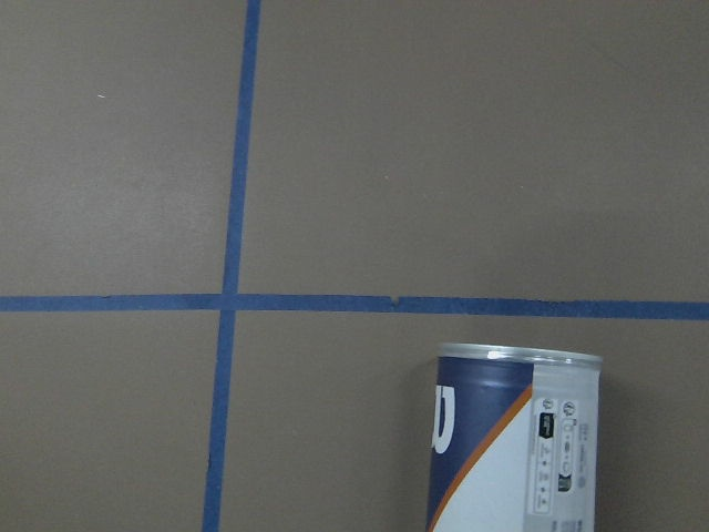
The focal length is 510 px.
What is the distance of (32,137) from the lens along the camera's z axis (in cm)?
32.4

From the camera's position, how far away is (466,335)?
26.9 cm

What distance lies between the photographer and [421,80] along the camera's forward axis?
29.2 cm

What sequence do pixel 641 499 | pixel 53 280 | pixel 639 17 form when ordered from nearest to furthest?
pixel 641 499 < pixel 639 17 < pixel 53 280

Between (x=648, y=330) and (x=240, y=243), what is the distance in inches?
8.68

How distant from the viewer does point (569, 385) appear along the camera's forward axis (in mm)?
212

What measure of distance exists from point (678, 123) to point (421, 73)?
0.454 ft

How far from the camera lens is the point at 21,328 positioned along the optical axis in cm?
30.7

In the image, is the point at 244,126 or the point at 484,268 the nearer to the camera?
the point at 484,268

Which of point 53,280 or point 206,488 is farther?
point 53,280

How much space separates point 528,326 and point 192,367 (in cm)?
18.5

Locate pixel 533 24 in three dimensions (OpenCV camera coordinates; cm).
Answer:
(10.0, -13.6, 28.6)

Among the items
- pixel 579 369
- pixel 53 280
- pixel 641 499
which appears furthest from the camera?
pixel 53 280

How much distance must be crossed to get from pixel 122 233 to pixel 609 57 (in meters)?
0.293

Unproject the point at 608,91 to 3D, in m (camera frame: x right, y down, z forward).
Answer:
(0.137, -0.095, 0.276)

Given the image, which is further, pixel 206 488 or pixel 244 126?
pixel 244 126

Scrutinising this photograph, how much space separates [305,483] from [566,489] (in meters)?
0.132

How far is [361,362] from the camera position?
0.906ft

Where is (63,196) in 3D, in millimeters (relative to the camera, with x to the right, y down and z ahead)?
(-178, -44, 315)

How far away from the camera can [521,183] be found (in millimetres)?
277

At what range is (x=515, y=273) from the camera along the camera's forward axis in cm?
27.1

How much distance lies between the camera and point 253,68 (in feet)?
1.009

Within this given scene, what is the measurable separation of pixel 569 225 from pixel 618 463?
12.1cm
